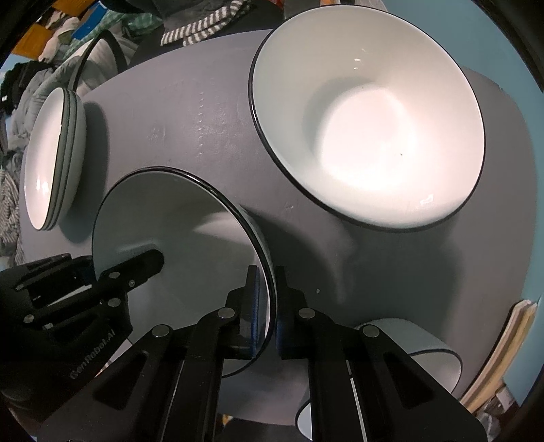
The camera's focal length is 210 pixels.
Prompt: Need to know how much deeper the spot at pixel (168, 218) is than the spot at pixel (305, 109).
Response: About 29 millimetres

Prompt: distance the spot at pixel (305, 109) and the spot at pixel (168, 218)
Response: About 106 millimetres

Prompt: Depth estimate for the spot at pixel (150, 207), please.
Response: About 111 millimetres

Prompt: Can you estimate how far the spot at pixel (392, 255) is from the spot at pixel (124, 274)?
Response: About 172 millimetres

